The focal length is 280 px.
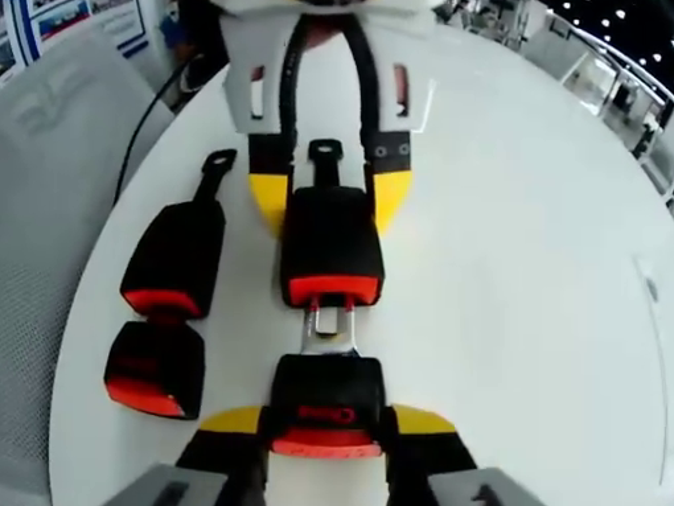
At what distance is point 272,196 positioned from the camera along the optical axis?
149 millimetres

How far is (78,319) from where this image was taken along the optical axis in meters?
0.14

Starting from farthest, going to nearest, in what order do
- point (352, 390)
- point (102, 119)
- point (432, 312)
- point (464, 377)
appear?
1. point (102, 119)
2. point (432, 312)
3. point (464, 377)
4. point (352, 390)

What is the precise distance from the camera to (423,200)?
203 millimetres

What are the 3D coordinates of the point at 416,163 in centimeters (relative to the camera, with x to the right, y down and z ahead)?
(7.0, -7.9, 22.9)

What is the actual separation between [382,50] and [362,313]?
136mm

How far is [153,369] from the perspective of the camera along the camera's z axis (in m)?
0.10

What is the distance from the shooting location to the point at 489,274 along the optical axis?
0.555ft

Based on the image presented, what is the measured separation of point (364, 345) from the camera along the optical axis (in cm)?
14.0

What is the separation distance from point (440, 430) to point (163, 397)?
115 millimetres

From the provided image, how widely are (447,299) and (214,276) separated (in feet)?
0.45

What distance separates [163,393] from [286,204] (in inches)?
4.59

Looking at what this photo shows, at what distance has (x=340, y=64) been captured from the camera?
0.39m

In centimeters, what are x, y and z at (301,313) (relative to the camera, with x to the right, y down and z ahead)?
(-1.9, 3.3, 14.8)

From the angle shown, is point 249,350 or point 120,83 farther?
point 120,83

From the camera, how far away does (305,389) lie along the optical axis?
0.350 ft

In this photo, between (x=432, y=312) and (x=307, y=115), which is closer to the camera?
(x=432, y=312)

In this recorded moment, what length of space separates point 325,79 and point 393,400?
38.2 cm

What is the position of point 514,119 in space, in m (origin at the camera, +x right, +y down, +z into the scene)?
(0.274, -0.212, 0.331)

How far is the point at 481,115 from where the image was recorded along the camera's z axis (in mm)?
313

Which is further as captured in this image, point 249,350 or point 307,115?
point 307,115

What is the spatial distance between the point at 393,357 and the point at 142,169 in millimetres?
280

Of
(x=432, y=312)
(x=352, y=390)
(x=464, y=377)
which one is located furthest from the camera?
(x=432, y=312)
